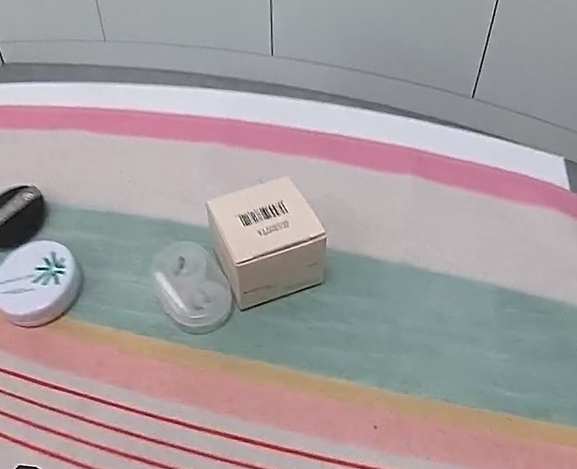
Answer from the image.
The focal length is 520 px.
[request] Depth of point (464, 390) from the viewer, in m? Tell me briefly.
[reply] From the lens, point (464, 390) is about 0.261 metres away.
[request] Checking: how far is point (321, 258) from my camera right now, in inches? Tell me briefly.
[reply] Measured from the camera, point (321, 258) is 11.2 inches away.
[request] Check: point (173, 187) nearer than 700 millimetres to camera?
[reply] yes
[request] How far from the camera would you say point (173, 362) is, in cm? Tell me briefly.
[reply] From the lens, point (173, 362) is about 27.1 centimetres away.
